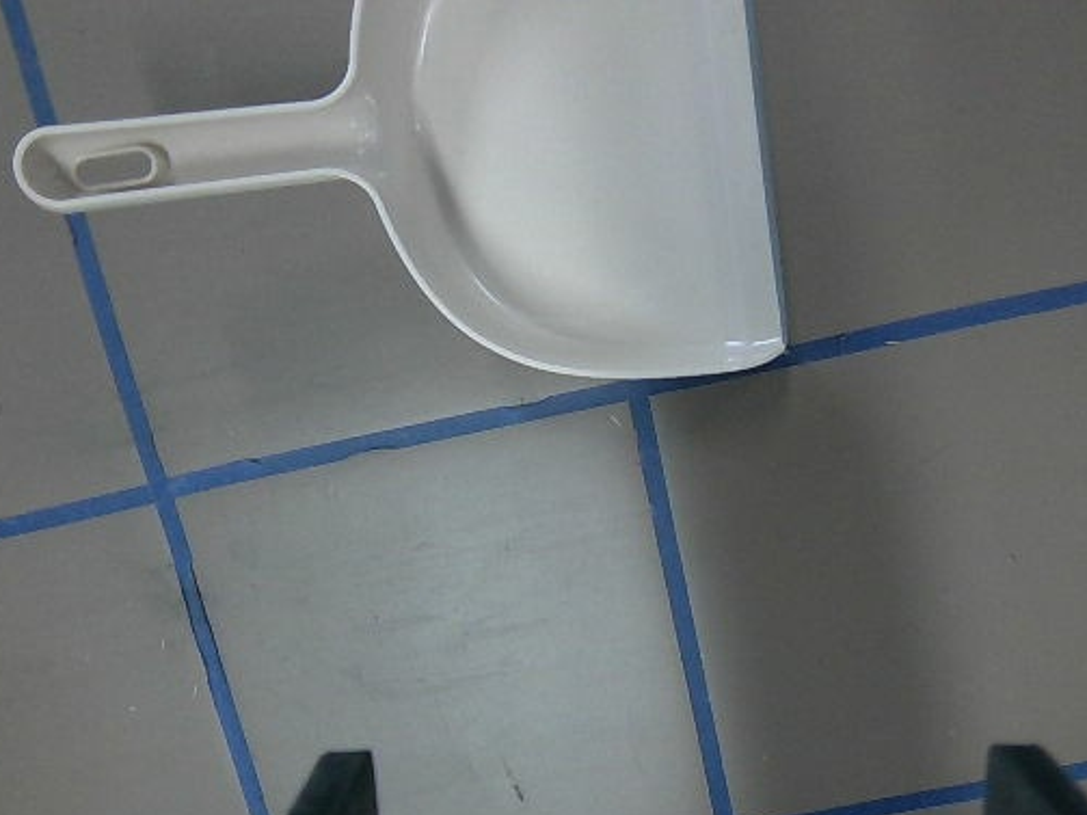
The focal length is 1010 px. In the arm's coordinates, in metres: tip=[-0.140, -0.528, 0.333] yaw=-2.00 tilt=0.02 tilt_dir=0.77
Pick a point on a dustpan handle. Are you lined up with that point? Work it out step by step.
Dustpan handle: at (87, 167)
Going straight down, the gripper lands at: (659, 455)
Offset right in the picture ≈ -0.216 m
Offset up in the picture ≈ 0.126 m
Picture right, in the arm's axes = (cos(yaw), sin(yaw)) = (cos(-2.00), sin(-2.00)) = (-0.416, -0.909)
Picture up, in the arm's axes = (-sin(yaw), cos(yaw)) = (0.909, -0.416)
Move = offset right × picture right + offset up × picture up = -0.216 × (-0.416, -0.909) + 0.126 × (0.909, -0.416) = (0.204, 0.144) m
Target = tip + move = (-0.140, -0.528) + (0.204, 0.144) = (0.064, -0.384) m
Length of the move = √(0.204² + 0.144²) = 0.250 m
Lined up (within 0.02 m)? 0.250 ≥ 0.02, so no
